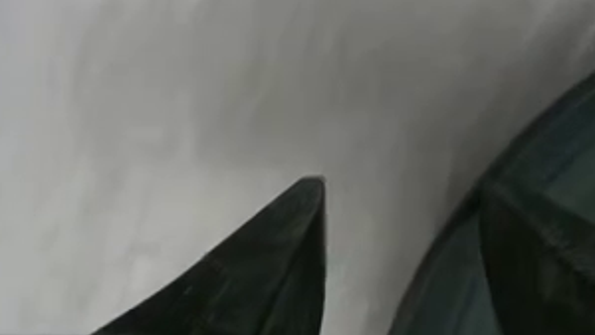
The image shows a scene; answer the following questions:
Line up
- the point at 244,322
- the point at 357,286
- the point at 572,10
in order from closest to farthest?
the point at 244,322 < the point at 572,10 < the point at 357,286

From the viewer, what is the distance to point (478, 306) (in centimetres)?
15.7

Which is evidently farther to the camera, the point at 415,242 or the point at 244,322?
the point at 415,242

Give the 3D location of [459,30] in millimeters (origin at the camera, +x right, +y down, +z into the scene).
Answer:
(35, -29, 134)

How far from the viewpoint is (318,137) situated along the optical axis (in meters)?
0.143

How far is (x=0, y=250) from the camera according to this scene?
0.508 feet

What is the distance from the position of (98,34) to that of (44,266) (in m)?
0.057

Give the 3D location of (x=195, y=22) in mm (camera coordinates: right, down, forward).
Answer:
(-21, -30, 134)

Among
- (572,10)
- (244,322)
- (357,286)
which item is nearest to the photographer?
(244,322)

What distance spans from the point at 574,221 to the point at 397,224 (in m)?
0.070

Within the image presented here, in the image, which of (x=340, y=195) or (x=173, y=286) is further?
(x=340, y=195)

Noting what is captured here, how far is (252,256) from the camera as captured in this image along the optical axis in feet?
0.252

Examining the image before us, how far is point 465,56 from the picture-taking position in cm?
13.6

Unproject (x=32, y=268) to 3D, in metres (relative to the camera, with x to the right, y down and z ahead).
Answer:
(-0.060, 0.023, 0.157)

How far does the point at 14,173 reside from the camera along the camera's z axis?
0.485 ft

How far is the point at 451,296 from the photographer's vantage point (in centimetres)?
15.6

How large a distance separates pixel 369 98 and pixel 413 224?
0.033 m

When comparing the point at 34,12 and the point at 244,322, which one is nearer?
the point at 244,322

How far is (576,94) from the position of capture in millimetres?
135

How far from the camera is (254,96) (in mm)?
140

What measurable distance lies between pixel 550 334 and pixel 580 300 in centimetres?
1.1

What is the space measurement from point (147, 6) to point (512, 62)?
79 millimetres
